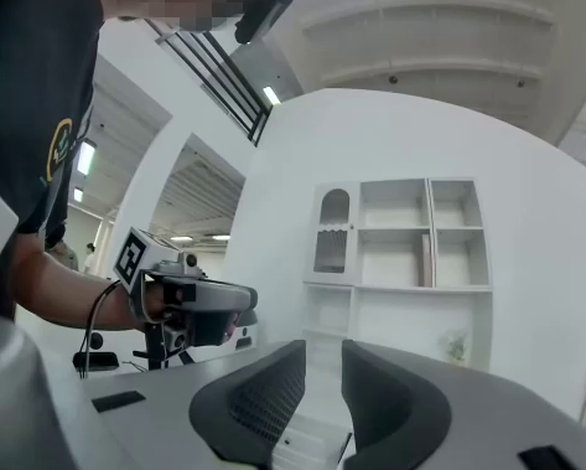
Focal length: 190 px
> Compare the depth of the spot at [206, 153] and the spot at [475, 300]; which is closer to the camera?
the spot at [475, 300]
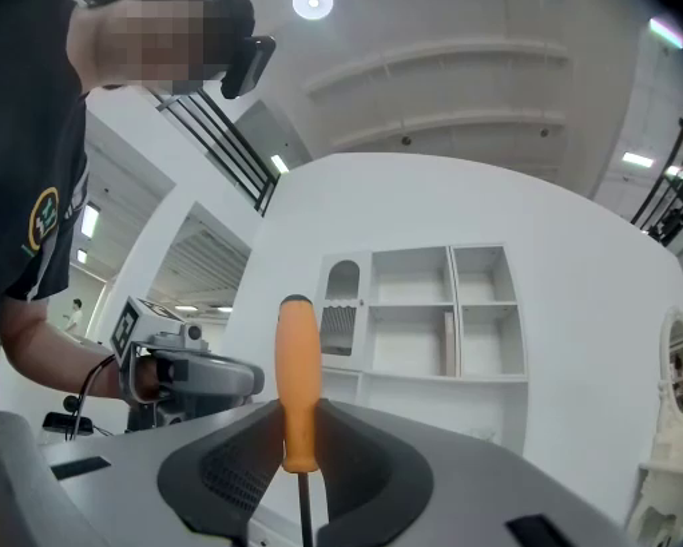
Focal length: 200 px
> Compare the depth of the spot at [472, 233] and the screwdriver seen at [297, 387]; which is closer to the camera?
the screwdriver seen at [297, 387]
